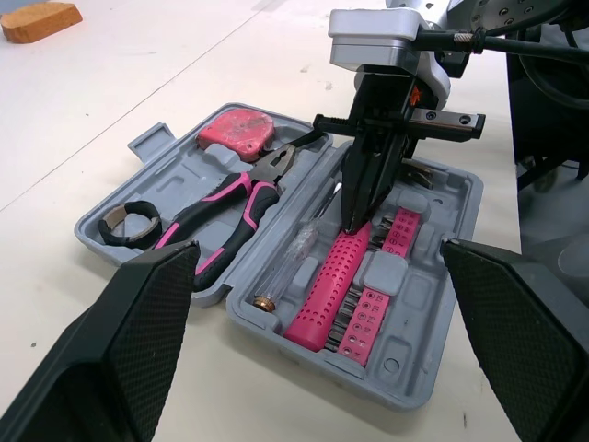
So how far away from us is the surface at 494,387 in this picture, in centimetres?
I'd say 7.8 centimetres.

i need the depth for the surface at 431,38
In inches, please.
About 6.7 inches from the camera.

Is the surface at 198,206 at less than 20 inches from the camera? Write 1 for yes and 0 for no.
1

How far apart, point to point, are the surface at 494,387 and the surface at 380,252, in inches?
6.3 inches or so.

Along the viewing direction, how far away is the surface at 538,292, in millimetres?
66 millimetres or so.

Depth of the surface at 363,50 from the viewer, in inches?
7.1 inches, roughly.

